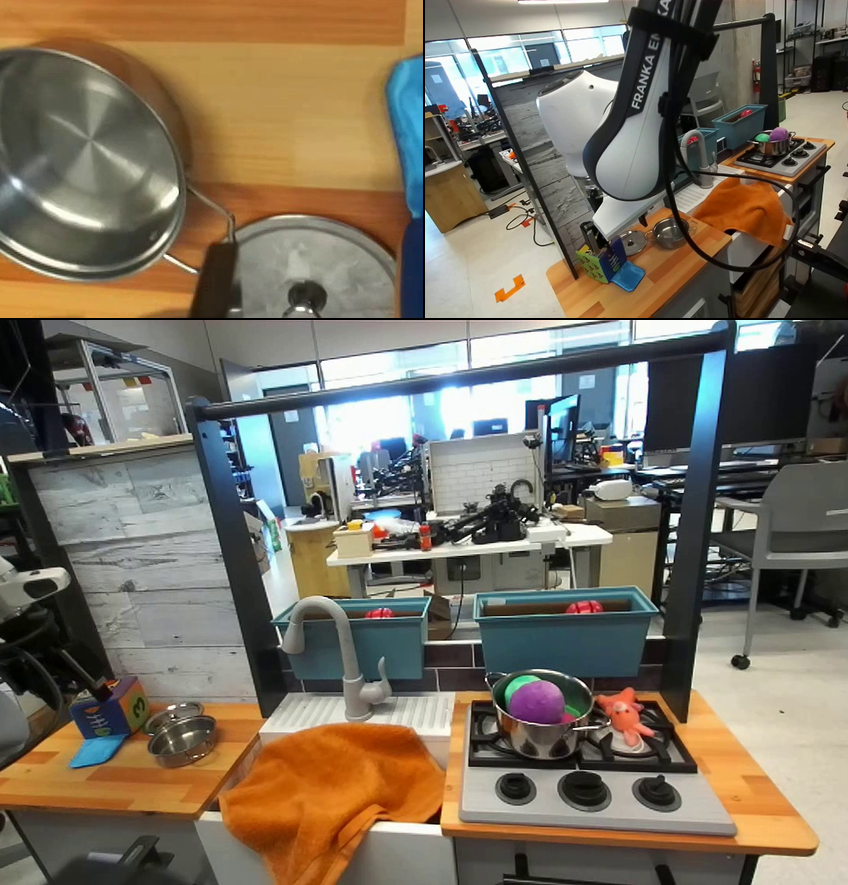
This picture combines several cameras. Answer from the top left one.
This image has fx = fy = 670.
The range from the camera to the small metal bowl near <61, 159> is 306 mm.
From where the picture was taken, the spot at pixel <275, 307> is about 310 mm away.
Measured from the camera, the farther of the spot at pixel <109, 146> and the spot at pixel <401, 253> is the spot at pixel <109, 146>.
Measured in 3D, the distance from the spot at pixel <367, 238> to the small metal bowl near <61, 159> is 137 mm.
